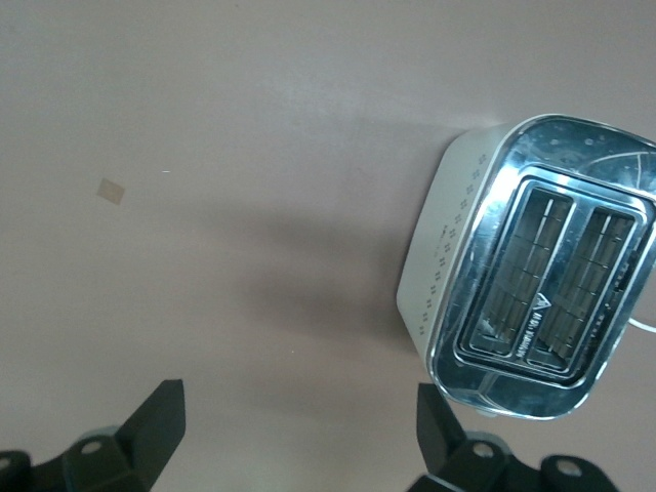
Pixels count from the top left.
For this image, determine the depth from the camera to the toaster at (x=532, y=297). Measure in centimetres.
32.0

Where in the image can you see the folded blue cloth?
not in view

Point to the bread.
can't see any bread

